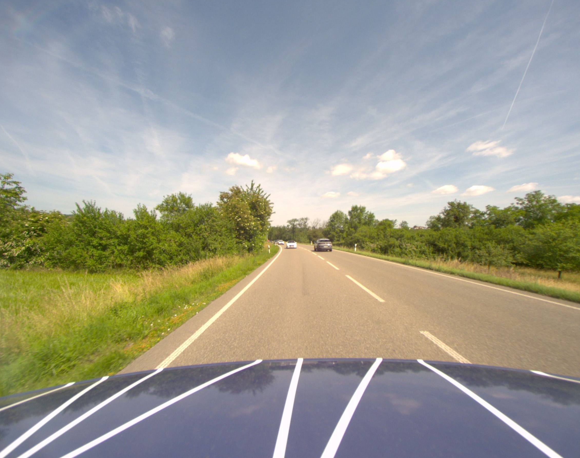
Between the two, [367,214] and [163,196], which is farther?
[367,214]

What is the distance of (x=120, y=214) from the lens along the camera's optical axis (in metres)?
17.5

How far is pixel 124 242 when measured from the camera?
16.2 meters

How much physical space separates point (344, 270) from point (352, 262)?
3.95 metres

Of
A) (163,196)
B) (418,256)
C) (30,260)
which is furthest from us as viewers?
(418,256)

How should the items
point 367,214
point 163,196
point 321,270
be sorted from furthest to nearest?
1. point 367,214
2. point 163,196
3. point 321,270

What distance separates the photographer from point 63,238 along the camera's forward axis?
14666 millimetres

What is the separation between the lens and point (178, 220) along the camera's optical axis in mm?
17248

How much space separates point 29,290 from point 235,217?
44.3 ft

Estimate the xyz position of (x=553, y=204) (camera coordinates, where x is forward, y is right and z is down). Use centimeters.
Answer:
(3579, 4245, -391)

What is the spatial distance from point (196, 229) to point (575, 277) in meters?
34.8

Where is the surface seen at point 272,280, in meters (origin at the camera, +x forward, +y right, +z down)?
(9.53, -0.72, 2.15)

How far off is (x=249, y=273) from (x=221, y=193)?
14.3 m

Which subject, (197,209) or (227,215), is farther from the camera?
(227,215)

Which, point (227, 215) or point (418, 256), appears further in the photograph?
point (418, 256)

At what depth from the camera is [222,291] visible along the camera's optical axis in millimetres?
7756

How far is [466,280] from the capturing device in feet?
27.3

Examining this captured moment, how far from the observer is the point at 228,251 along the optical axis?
767 inches

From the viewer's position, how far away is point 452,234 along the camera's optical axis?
32504mm

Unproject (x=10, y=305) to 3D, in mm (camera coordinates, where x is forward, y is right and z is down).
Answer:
(8120, -9318, 2567)

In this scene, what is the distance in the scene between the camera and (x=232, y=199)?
23.2 m

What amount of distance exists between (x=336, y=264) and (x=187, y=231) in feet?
34.8

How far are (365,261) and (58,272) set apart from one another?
1919 centimetres
